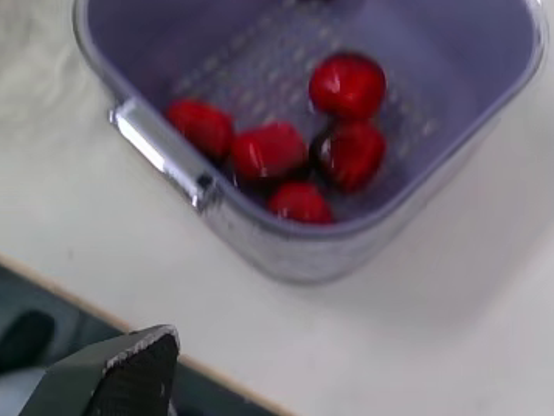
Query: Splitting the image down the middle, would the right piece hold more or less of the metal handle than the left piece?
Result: less
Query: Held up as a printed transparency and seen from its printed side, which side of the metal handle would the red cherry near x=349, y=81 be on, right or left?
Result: right
